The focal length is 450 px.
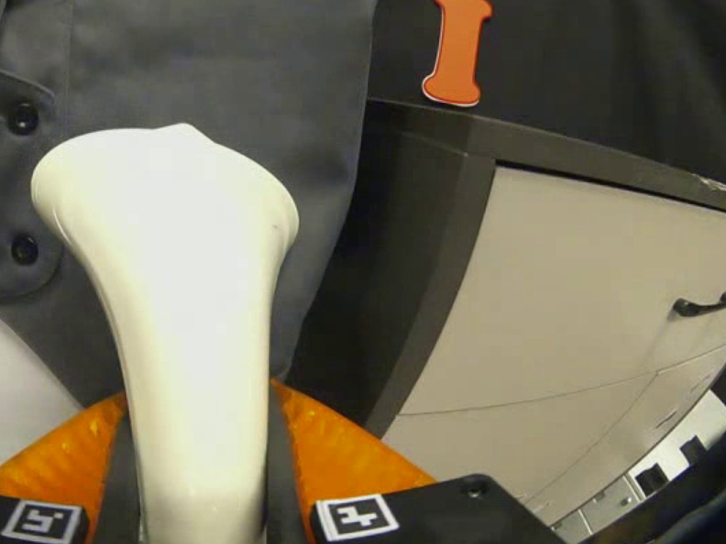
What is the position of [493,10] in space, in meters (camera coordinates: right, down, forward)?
(0.397, -0.708, 0.931)

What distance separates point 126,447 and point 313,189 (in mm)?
167

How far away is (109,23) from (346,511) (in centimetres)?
24.4

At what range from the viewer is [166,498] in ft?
0.31

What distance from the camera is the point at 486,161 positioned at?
0.572ft

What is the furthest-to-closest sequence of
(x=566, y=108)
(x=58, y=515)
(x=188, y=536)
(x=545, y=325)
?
(x=566, y=108) → (x=545, y=325) → (x=188, y=536) → (x=58, y=515)

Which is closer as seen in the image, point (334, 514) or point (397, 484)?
point (334, 514)

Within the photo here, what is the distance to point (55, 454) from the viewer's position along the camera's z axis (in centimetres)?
8.5

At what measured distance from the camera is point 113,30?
0.17 meters

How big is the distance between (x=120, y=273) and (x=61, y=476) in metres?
0.07

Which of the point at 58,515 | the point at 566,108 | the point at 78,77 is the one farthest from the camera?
the point at 566,108

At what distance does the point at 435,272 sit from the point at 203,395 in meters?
0.12

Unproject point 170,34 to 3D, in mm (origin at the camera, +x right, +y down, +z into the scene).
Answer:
(-87, -134, 177)

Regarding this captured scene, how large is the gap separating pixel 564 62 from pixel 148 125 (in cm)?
125.7

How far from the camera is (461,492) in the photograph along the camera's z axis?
3.31 inches

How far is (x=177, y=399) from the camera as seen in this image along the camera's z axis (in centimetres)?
10.7

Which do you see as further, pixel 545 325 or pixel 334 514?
pixel 545 325

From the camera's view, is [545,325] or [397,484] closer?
[397,484]

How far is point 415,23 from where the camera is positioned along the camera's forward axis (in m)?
0.89

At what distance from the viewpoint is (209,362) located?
11.4 centimetres

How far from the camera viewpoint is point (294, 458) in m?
0.10

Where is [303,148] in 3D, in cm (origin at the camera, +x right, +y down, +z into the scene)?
(-2.8, -7.0, 21.6)

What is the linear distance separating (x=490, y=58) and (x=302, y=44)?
99.6 centimetres
